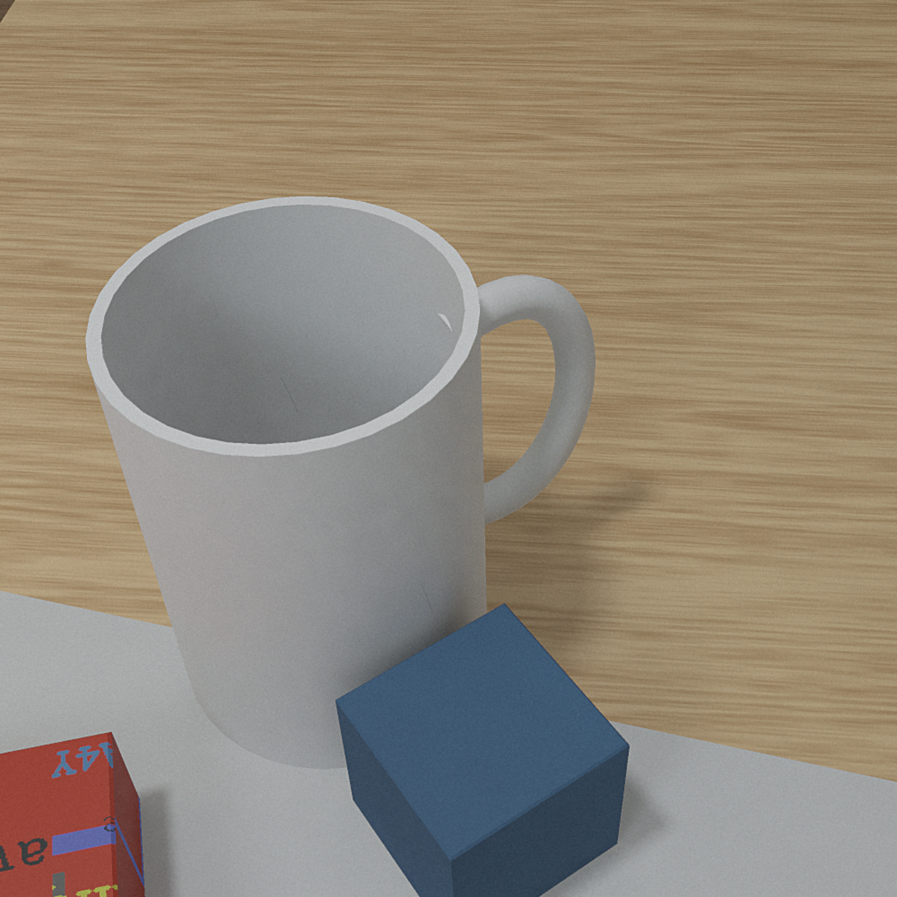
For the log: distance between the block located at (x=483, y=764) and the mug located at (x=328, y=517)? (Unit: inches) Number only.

2.4

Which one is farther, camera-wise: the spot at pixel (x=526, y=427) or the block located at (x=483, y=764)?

spot at pixel (x=526, y=427)

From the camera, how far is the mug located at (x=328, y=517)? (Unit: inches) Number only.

9.8

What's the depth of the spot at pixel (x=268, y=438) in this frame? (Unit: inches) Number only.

13.2

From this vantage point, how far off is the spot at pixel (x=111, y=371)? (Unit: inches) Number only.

10.5

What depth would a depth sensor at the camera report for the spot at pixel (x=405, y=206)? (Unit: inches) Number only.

18.5

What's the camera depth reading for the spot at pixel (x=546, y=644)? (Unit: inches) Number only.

13.3

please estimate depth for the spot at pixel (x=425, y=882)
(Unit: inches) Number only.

11.0

